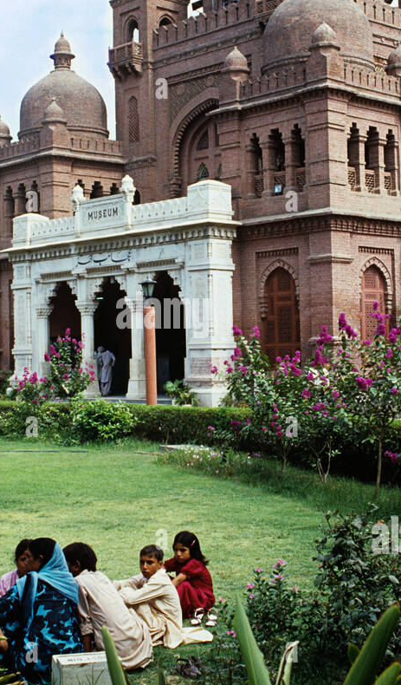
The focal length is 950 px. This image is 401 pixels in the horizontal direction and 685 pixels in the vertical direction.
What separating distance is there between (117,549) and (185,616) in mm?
1855

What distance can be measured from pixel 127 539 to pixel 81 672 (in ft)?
13.7

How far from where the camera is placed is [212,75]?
83.9 ft

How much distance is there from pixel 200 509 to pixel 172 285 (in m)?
13.1

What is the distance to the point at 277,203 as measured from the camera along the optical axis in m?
19.9

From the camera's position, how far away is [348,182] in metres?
19.8

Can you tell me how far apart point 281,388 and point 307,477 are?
4.38 feet

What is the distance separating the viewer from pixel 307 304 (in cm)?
1952

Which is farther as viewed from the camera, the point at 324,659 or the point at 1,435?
the point at 1,435

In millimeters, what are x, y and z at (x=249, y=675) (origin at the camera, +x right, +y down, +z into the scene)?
(100, 672, 1921)

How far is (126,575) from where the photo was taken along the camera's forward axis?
7.45 metres

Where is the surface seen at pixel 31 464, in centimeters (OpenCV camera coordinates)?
(-258, 186, 1443)

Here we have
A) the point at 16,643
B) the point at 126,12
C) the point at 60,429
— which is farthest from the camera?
the point at 126,12

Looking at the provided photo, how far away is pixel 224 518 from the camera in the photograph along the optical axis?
9.88m

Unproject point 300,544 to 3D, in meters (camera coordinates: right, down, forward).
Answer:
(0.90, 1.83, 8.61)

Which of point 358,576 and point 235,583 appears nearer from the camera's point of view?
point 358,576

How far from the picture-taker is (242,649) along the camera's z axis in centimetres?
202

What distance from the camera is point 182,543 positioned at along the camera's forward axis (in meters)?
6.61

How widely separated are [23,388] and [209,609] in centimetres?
1448

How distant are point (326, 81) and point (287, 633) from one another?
15419 millimetres

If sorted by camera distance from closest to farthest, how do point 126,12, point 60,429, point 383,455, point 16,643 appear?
1. point 16,643
2. point 383,455
3. point 60,429
4. point 126,12

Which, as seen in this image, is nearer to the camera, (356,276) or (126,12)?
(356,276)

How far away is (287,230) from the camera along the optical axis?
1976 cm
